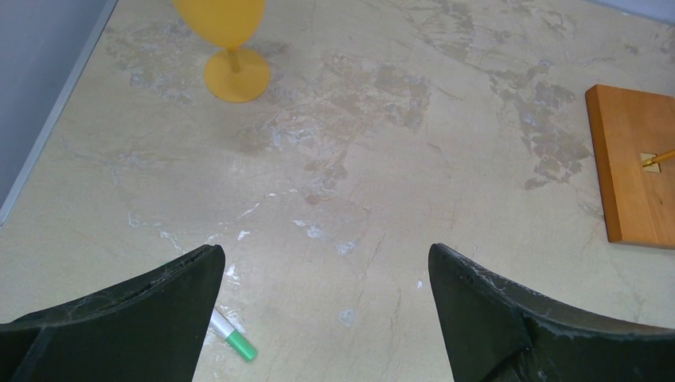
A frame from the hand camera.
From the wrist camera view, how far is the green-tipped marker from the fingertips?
About 21.9 centimeters.
